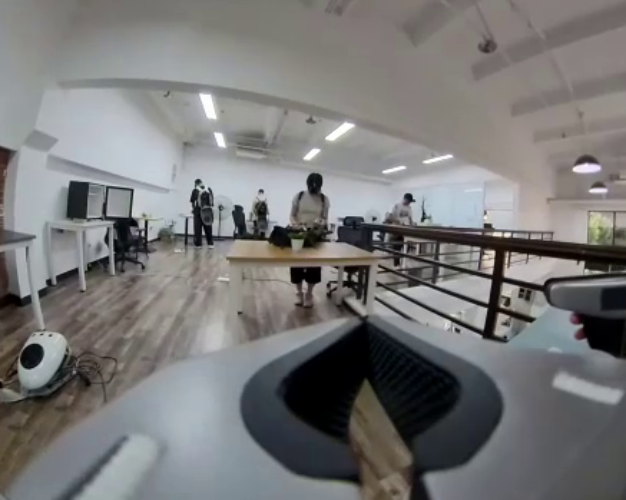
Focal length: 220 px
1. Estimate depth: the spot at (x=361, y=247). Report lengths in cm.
232.9 centimeters
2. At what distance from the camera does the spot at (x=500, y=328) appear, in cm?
366.1 centimeters
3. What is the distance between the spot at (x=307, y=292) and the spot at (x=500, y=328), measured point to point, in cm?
452.8 centimeters
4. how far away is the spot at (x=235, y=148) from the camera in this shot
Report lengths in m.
4.936 meters
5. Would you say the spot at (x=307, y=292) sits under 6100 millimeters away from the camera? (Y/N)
Y
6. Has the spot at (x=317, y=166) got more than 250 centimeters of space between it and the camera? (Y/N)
Y
